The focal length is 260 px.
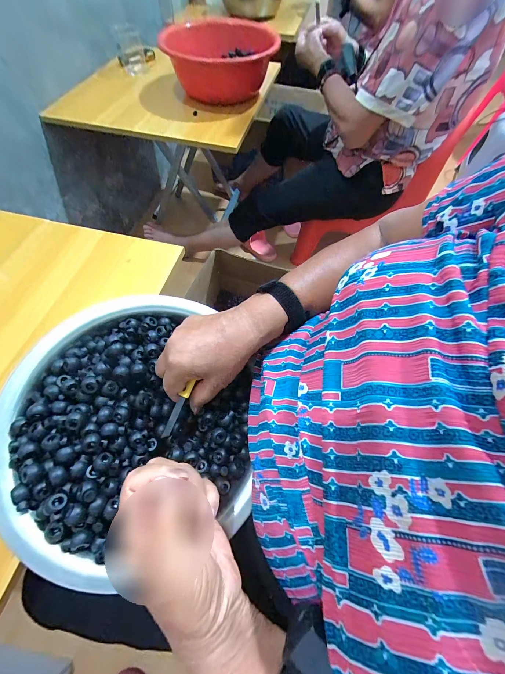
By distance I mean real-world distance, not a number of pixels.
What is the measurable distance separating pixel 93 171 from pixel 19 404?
1.039 metres

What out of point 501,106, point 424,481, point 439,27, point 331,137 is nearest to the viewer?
point 424,481

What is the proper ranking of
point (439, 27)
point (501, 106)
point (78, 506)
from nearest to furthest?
1. point (78, 506)
2. point (439, 27)
3. point (501, 106)

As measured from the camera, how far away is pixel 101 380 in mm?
279

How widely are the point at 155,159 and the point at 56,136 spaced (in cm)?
47.7

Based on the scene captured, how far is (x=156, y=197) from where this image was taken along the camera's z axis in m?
1.228

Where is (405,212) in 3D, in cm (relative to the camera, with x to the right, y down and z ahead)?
(17.5, -14.2, 29.2)

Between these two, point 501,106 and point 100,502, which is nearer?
point 100,502

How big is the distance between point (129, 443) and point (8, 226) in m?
0.539

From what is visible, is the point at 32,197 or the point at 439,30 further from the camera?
the point at 32,197

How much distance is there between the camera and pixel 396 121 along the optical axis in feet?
2.017

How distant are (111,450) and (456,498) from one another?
0.289 metres

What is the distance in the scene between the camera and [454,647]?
103 millimetres

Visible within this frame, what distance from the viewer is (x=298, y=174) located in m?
0.788

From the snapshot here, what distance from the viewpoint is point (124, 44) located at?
776 millimetres

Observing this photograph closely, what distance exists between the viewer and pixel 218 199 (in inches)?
53.42

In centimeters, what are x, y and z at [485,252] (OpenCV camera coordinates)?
(13.7, -4.9, 15.0)

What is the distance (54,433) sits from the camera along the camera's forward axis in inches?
10.42

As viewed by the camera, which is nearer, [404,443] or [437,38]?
[404,443]

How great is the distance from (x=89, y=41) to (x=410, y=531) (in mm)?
1295

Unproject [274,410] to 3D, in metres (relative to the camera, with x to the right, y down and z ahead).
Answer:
(0.021, 0.068, 0.237)

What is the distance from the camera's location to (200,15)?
1150mm

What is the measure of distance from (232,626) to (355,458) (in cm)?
14.7
